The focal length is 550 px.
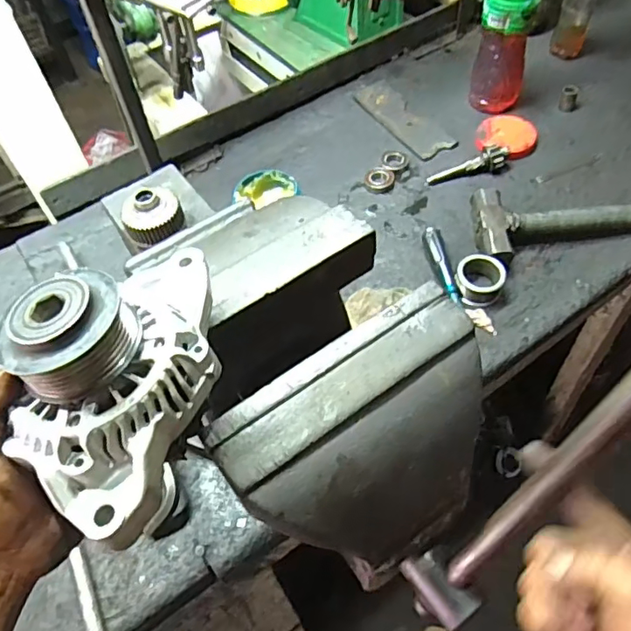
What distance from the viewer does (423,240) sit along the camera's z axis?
0.745 metres

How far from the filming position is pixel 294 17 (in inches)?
44.03

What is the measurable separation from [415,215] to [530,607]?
53.0cm

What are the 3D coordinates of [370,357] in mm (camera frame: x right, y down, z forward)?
(37, 28, 372)

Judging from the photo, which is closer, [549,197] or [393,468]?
[393,468]

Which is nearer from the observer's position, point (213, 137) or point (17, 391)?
point (17, 391)

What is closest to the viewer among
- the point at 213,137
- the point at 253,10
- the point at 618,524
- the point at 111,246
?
the point at 618,524

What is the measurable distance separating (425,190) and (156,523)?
561 mm

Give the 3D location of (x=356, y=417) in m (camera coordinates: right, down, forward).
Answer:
(0.026, 0.066, 0.356)

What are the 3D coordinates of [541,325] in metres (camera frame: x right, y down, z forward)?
(0.275, 0.012, 0.673)

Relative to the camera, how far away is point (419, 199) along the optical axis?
31.24 inches

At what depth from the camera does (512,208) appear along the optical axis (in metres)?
0.762

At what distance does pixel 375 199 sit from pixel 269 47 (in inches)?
21.16

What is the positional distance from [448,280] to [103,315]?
508 millimetres

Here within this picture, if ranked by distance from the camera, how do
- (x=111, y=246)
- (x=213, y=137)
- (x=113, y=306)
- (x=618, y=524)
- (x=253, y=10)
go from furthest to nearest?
1. (x=253, y=10)
2. (x=213, y=137)
3. (x=111, y=246)
4. (x=618, y=524)
5. (x=113, y=306)

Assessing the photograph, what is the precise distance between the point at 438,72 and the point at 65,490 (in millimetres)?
880

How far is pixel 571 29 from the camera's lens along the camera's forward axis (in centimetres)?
87.5

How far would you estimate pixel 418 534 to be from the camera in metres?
0.402

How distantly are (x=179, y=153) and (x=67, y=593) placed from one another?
0.621m

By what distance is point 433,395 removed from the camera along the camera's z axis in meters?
0.371

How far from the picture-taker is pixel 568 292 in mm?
694

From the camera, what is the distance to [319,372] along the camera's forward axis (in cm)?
36.9
